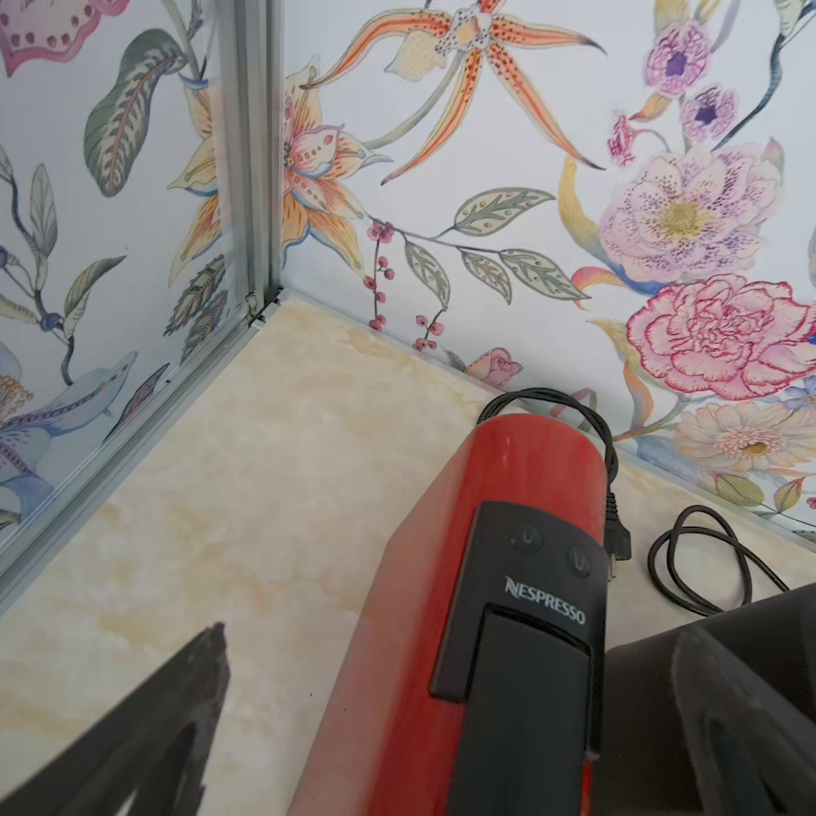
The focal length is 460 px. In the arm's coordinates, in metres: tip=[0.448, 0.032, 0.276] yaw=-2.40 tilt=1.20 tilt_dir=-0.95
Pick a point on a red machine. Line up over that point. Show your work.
Red machine: at (462, 715)
Going straight down, the gripper lands at: (378, 720)
Gap right in the picture ≈ 0.022 m
Gap up in the picture ≈ -0.001 m
Picture right, in the arm's axes = (cos(yaw), sin(yaw)) = (cos(-2.40), sin(-2.40)) = (-0.737, -0.675)
Picture up, in the arm's axes = (-sin(yaw), cos(yaw)) = (0.675, -0.737)
Move = gap right × picture right + gap up × picture up = 0.022 × (-0.737, -0.675) + (-0.001) × (0.675, -0.737) = (-0.017, -0.014) m
New position = tip + move = (0.448, 0.032) + (-0.017, -0.014) = (0.431, 0.018) m
Distance to move = √((-0.017)² + (-0.014)²) = 0.022 m
Lined up to begin with (within 0.02 m)? 0.022 ≥ 0.02, so no
